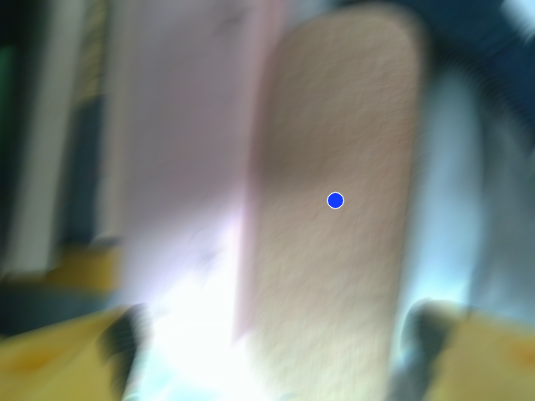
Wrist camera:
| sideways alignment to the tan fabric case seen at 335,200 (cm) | right by 2 |
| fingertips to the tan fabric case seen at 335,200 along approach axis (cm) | 4 |
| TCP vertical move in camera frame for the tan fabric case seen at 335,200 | up |
